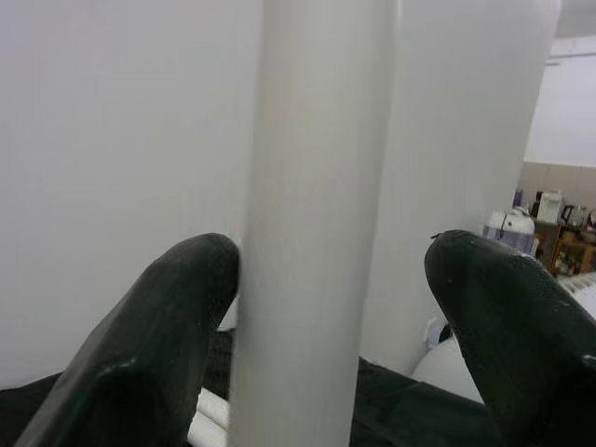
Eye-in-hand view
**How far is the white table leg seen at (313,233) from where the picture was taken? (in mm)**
About 81 mm

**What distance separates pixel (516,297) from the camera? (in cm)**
About 6.8 cm

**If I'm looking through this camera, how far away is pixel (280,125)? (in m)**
About 0.082 m

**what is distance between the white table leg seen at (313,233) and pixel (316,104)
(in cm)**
About 2.6 cm

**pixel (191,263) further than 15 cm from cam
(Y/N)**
N

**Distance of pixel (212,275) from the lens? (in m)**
About 0.082 m

